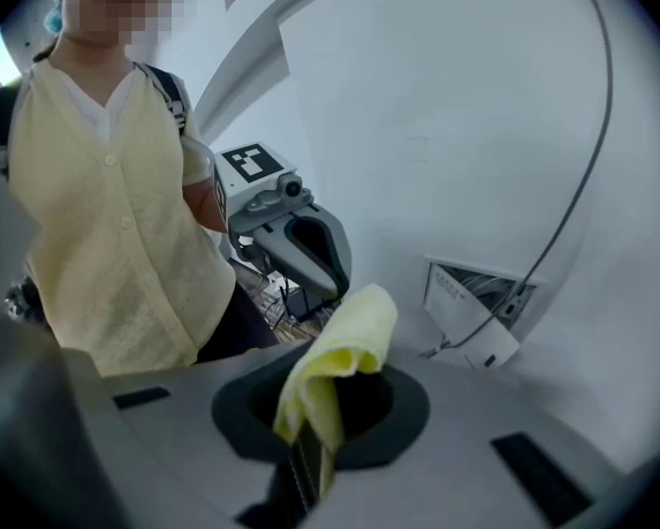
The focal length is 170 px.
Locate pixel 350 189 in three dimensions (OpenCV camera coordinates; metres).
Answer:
(0.061, -0.216, 0.472)

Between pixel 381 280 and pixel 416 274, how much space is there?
0.438ft

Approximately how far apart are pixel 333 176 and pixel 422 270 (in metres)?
0.381

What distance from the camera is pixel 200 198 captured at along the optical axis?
0.880 ft

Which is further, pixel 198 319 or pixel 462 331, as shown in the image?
pixel 462 331

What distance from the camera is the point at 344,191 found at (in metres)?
0.488

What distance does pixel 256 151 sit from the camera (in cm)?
16.6

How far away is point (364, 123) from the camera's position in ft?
1.099

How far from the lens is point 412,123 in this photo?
279mm

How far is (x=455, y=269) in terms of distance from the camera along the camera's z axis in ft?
1.321

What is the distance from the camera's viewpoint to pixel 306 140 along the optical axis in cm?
45.1

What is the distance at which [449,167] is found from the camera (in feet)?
0.951

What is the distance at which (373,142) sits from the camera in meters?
0.353

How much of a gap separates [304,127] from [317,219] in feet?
1.437

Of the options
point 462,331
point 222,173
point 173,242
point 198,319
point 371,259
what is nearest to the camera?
point 222,173

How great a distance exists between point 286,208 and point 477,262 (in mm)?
455

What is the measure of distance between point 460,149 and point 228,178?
40.2 cm

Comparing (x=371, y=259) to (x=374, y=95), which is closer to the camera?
(x=374, y=95)

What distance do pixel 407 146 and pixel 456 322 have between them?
0.446 metres

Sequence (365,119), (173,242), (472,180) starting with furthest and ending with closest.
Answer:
(365,119) > (472,180) > (173,242)

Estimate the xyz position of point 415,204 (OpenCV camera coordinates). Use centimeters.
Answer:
(20.9, -14.4, 38.5)

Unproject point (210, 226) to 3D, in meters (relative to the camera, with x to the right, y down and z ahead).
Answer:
(-0.234, -0.072, 0.292)

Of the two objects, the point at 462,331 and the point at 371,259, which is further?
the point at 371,259
